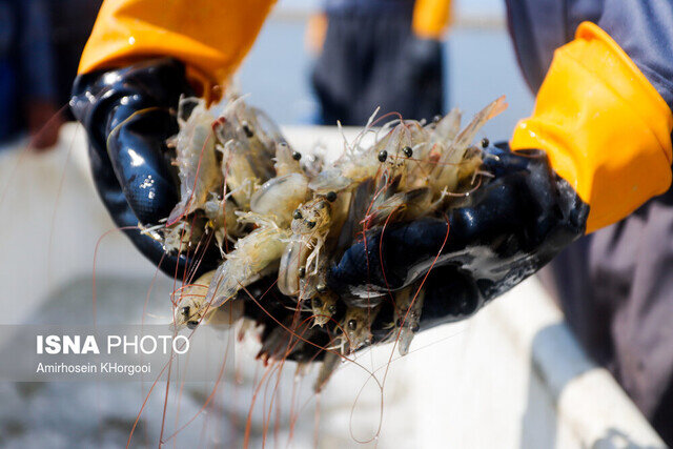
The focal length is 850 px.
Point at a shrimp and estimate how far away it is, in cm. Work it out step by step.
Position in the image: (195, 159)
Endpoints: (190, 212), (198, 99)
Size in the image = sqrt((198 - 190)**2 + (212 - 99)**2) = 113 px
Physical size ~ 8.1 cm
Depth = focal length * physical size / size in the image = 850 * 8.1 / 113 = 60.9 cm
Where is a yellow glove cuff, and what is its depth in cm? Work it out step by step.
Position in the image: (600, 127)
Endpoints: (577, 28), (628, 213)
Size in the image = sqrt((628 - 577)**2 + (213 - 28)**2) = 192 px
Physical size ~ 14.3 cm
Depth = focal length * physical size / size in the image = 850 * 14.3 / 192 = 63.3 cm
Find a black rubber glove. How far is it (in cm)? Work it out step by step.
Position in the image: (471, 240)
Endpoints: (343, 294), (574, 194)
Size in the image = sqrt((574 - 343)**2 + (294 - 194)**2) = 252 px
Physical size ~ 18.2 cm
Depth = focal length * physical size / size in the image = 850 * 18.2 / 252 = 61.4 cm
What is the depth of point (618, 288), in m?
0.826
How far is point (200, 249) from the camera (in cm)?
60.5
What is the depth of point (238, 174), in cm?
61.0
